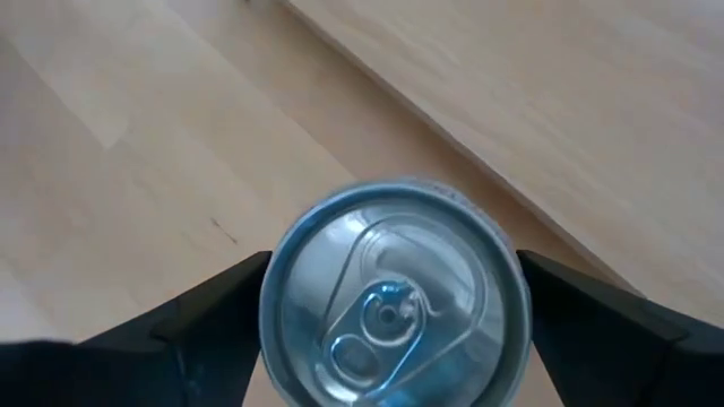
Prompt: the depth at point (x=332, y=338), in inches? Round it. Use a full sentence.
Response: The distance from the camera to point (x=332, y=338) is 3 inches.

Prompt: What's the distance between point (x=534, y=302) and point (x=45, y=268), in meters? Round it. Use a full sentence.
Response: The distance separating point (x=534, y=302) and point (x=45, y=268) is roughly 0.27 meters.

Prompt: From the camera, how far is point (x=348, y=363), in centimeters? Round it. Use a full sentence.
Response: From where the picture was taken, point (x=348, y=363) is about 8 centimeters away.

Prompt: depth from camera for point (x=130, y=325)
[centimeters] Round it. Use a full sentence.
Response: The range from the camera to point (x=130, y=325) is 6 centimeters.

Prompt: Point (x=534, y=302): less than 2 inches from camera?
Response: no

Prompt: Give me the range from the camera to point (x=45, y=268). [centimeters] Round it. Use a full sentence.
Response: The distance from the camera to point (x=45, y=268) is 22 centimeters.

